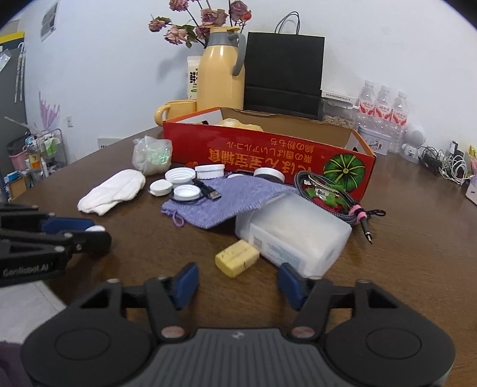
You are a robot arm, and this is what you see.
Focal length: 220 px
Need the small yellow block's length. around 3.4 cm
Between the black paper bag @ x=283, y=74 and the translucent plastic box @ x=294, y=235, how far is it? around 62.2 cm
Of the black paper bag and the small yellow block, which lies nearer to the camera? the small yellow block
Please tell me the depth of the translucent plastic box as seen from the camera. around 15.8 cm
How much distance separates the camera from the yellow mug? around 57.3 cm
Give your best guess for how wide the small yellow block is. around 2.4 cm
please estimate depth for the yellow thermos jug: around 51.4 cm
